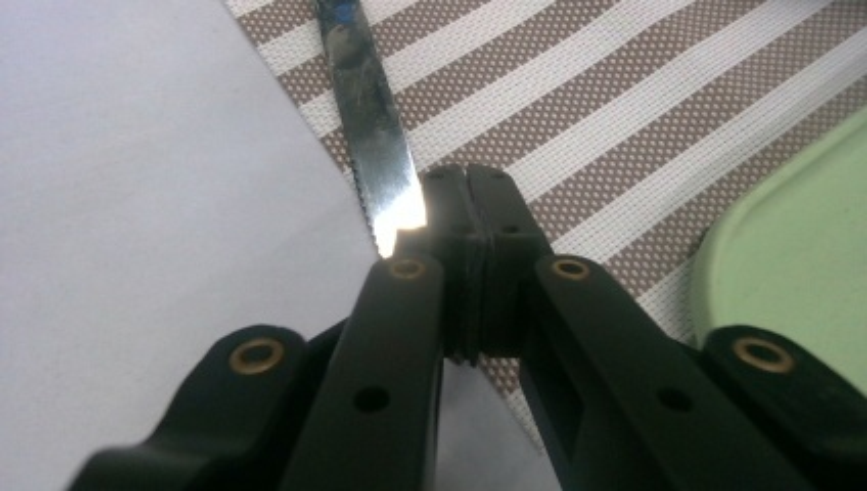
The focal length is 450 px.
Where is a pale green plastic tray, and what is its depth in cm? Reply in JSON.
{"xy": [782, 260], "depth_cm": 10.7}
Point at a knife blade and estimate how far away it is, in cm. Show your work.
Pixel: (383, 168)
Edge pixels: (344, 130), (397, 115)
Apparent span = sqrt((397 - 344)^2 + (130 - 115)^2) = 55 px
True span: about 1.4 cm
Depth = focal length * true span / apparent span = 450 * 1.4 / 55 = 11.5 cm
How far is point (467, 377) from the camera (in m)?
0.102
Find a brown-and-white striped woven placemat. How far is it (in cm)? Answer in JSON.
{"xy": [639, 103], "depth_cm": 12.0}
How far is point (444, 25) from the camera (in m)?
0.125
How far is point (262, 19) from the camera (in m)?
0.124
